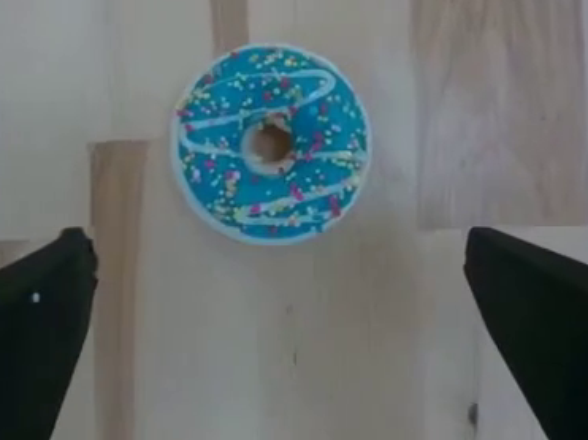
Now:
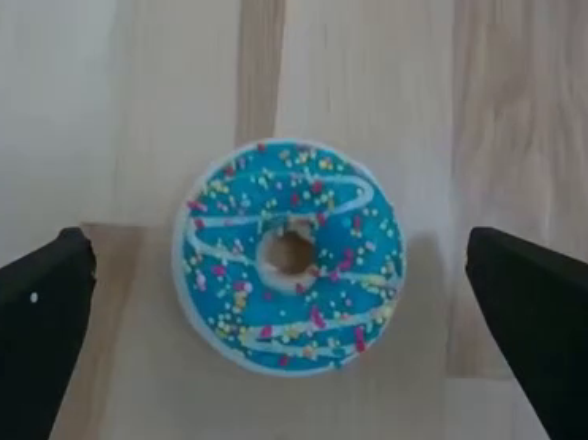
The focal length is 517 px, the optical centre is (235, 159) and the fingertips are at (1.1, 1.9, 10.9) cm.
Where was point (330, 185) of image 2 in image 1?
[295, 80]
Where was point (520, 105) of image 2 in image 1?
out of view
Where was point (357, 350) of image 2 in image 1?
[334, 215]
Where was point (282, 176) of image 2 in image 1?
[254, 77]
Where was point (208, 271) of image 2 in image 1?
[201, 166]
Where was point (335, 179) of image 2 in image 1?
[299, 74]
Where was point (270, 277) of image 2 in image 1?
[255, 165]
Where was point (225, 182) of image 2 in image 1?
[206, 90]
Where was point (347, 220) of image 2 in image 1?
[314, 108]
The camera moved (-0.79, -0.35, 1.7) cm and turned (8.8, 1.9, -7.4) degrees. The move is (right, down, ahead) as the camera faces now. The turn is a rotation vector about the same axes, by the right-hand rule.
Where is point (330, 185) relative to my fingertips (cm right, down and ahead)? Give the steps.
In image 1: (295, 80)
Lens distortion: small
Corrected for the turn = (295, 80) rotated by (-8.8, -1.9, 7.4) degrees = (282, 167)
Parallax in x = 282 − 330 = -48 px
Pixels from centre = 282 − 235 = 47 px
Depth = (focal length × move right − pixels from centre × move ahead) / parallax = (517 × (-0.79) − 47 × 1.7) / (-48) = (-408.43 − 79.9) / (-48) = -488.33 / (-48) = 10.2 cm
Right of the camera = (x − centre x) × depth / focal length = (330 − 235) × 10.2 / 517 = 1.9 cm
Down from the camera = (y − centre y) × depth / focal length = (185 − 159) × 10.2 / 517 = 0.5 cm
From the fingertips = (right, down, depth) − fingertips = (1.9, 0.5, 10.2) − (1.1, 1.9, 10.9) = (0.8, -1.4, -0.7) cm
Between the fingers? maybe
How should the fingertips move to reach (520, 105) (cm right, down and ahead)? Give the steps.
In image 1: out of view, so can't triangulate
Estimated depth ≈ 12.9 cm
Right of the camera = (x − centre x) × depth / focal length = (520 − 235) × 12.9 / 517 = 7.1 cm
Down from the camera = (y − centre y) × depth / focal length = (105 − 159) × 12.9 / 517 = -1.3 cm
From the fingertips = (right, down, depth) − fingertips = (7.1, -1.3, 12.9) − (1.1, 1.9, 10.9) = (6.0, -3.2, 2.0) cm
Between the fingers? no
